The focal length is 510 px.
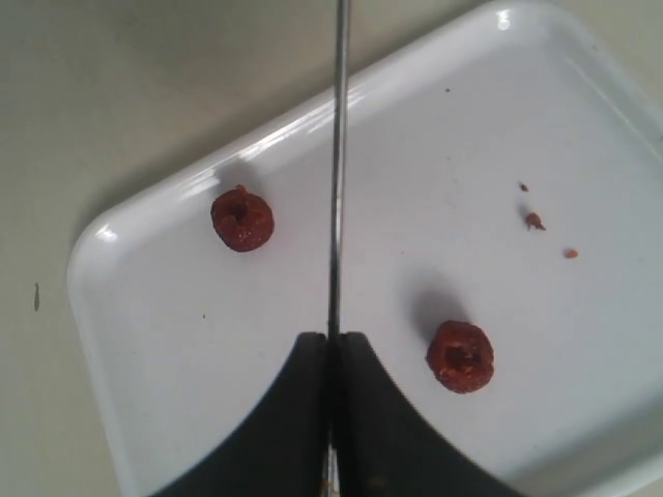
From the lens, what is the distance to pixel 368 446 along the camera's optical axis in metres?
0.07

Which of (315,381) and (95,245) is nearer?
(315,381)

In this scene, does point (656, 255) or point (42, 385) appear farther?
point (42, 385)

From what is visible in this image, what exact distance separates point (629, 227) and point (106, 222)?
220mm

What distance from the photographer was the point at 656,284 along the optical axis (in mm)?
188

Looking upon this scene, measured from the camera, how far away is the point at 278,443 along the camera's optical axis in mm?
73

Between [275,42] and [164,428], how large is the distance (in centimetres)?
18.7

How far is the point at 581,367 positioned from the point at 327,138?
0.454 ft

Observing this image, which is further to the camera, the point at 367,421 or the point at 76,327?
the point at 76,327

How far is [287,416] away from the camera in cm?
8.0

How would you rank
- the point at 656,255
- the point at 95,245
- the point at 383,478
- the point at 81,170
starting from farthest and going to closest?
the point at 81,170 → the point at 95,245 → the point at 656,255 → the point at 383,478

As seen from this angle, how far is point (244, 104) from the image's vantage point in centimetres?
25.3

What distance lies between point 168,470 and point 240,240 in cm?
9.5

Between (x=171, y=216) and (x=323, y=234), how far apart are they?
0.07 meters

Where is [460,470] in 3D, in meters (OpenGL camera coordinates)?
(0.017, -0.031, -0.067)

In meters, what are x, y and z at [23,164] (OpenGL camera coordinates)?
(-0.161, 0.033, -0.271)

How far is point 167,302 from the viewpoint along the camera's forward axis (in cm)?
22.7

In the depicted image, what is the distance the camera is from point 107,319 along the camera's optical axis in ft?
0.75

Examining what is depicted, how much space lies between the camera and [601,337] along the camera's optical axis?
18.6 cm

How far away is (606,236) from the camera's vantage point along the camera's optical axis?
0.645 feet

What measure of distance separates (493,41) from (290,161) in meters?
0.11

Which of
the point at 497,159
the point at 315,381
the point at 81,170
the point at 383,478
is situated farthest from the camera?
the point at 81,170

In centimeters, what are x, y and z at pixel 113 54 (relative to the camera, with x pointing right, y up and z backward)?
(-11.8, 9.5, -28.1)
